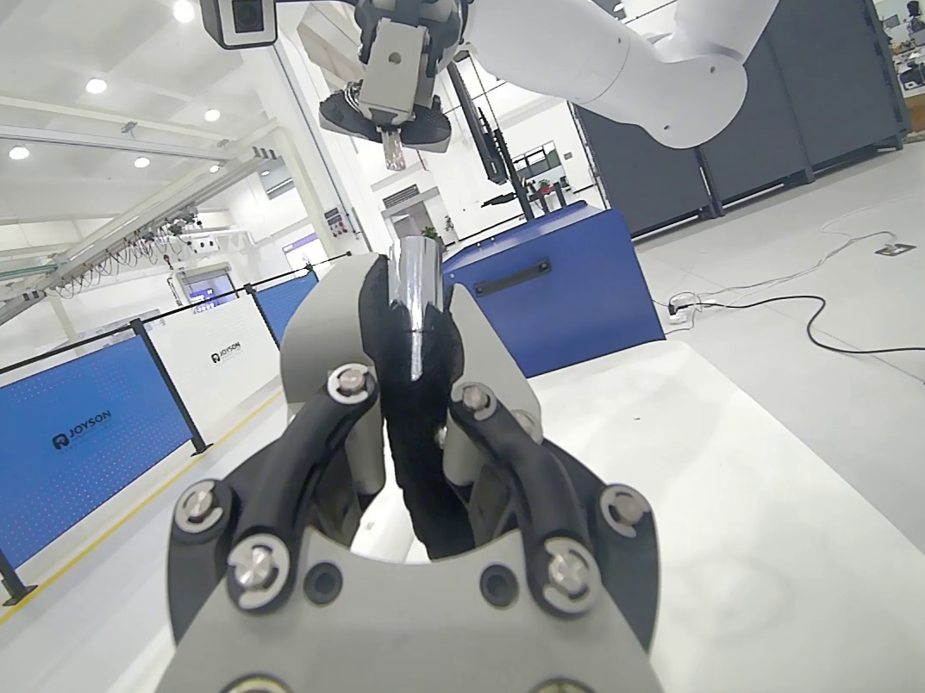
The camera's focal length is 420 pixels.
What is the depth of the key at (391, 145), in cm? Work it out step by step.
True size ≈ 1.7 cm
Edges: (388, 131), (397, 171)
Size in the image = √((397 - 388)² + (171 - 131)²) = 41 px
Depth = focal length × true size / size in the image = 420 × 1.7 / 41 = 17.4 cm
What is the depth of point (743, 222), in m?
3.100
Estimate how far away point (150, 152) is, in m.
5.113
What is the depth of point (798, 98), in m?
3.113
